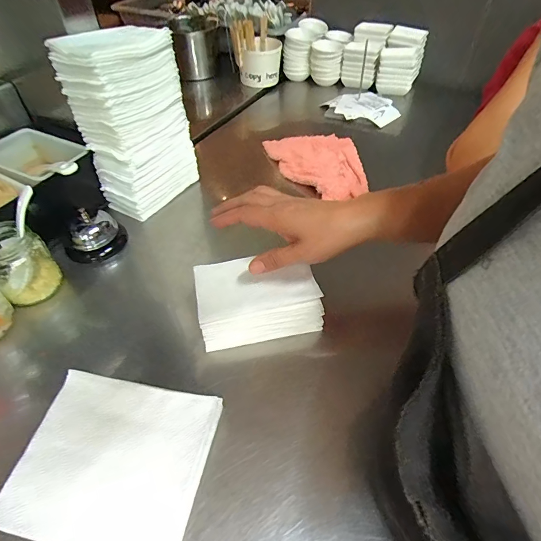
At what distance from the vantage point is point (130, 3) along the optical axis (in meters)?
0.970

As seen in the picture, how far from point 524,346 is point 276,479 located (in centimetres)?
23.2

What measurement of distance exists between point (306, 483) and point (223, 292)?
0.638 ft

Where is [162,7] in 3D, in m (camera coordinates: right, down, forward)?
(-0.312, -0.761, 1.078)

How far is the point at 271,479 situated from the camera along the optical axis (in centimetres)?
31.5

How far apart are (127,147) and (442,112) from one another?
0.748 m

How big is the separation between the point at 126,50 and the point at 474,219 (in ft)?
1.375

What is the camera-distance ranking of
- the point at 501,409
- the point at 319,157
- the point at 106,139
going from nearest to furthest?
the point at 501,409, the point at 106,139, the point at 319,157

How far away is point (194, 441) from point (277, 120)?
2.606 feet

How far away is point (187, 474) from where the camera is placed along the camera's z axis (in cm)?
30.5

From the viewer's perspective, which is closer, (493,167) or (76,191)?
(493,167)

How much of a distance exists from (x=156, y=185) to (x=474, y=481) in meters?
0.498

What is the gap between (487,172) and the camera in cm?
22.9

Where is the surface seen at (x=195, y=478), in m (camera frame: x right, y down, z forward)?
(-0.061, 0.170, 0.304)

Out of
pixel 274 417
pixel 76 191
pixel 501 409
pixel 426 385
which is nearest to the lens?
pixel 501 409

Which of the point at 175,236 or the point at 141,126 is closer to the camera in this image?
the point at 141,126

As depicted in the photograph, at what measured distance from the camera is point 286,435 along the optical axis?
1.110 ft

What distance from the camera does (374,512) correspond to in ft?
0.978

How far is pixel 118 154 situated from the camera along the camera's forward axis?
0.484 m

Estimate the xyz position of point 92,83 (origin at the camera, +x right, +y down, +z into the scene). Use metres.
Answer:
(-0.201, -0.211, 0.420)

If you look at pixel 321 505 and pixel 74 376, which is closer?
pixel 321 505

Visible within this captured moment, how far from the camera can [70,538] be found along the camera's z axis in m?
0.277

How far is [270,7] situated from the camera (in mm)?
842
